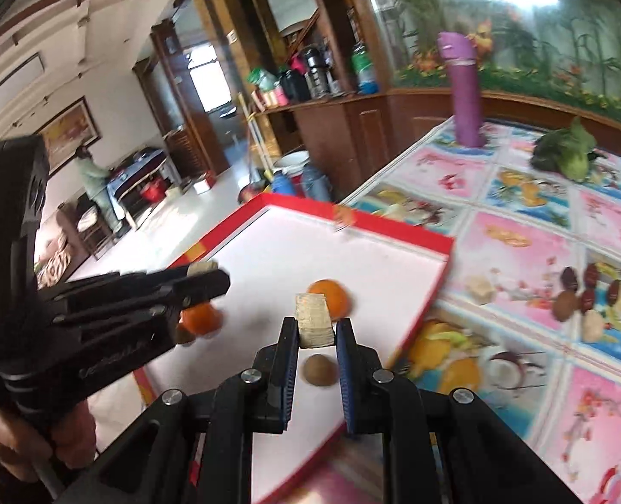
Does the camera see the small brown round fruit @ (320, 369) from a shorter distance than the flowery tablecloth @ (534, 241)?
yep

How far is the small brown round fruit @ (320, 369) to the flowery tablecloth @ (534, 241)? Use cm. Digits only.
25

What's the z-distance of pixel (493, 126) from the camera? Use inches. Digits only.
18

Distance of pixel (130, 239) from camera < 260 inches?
yep

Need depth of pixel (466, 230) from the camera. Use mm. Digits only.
251

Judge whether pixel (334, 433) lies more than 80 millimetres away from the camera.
yep

